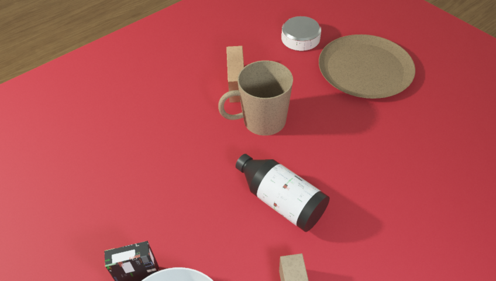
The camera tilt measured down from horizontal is 51 degrees.
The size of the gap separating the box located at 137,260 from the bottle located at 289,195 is 17.9cm.
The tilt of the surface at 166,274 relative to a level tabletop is 80 degrees.
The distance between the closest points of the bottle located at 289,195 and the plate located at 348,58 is 23.2cm.
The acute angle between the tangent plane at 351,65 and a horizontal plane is 0 degrees.
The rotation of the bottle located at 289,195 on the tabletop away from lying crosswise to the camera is 41 degrees.
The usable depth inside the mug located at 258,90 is 10.2cm.
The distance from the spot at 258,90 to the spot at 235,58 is 8.4cm.
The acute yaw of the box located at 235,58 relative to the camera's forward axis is 2 degrees.
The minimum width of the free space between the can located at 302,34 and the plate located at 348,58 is 2.2cm.
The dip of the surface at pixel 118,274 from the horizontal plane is 90 degrees.
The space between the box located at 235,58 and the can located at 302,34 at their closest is 11.1cm.
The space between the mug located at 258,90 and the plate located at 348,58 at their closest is 11.2cm.
